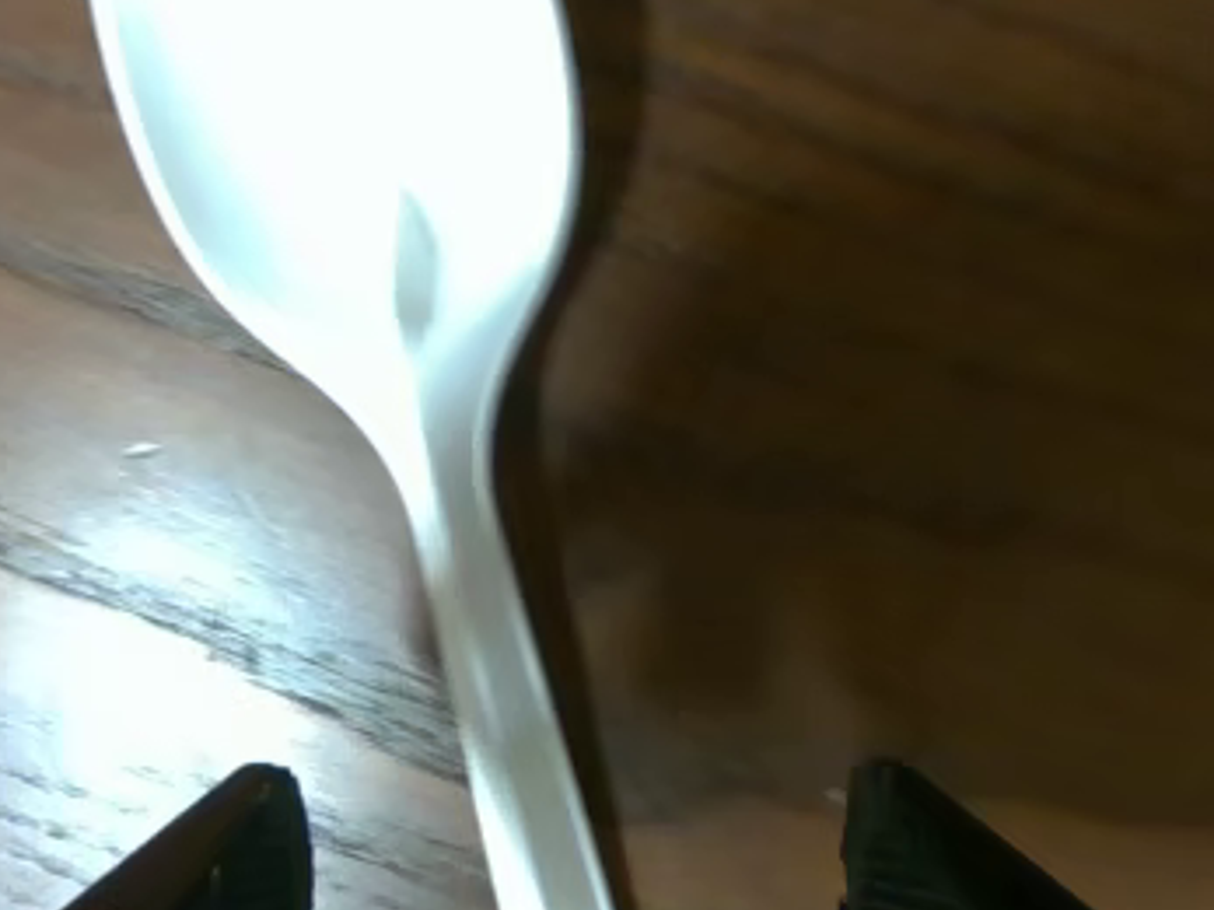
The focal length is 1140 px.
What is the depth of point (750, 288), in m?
0.104
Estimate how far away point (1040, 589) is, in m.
0.108
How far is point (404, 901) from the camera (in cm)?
12.2
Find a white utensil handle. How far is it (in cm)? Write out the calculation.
Location: (547, 876)
Opposite edges: (473, 797), (571, 770)
Size in the image = sqrt((571 - 473)^2 + (797 - 770)^2) = 102 px
Physical size: about 1.1 cm
Depth = focal length * physical size / size in the image = 1140 * 1.1 / 102 = 12.3 cm
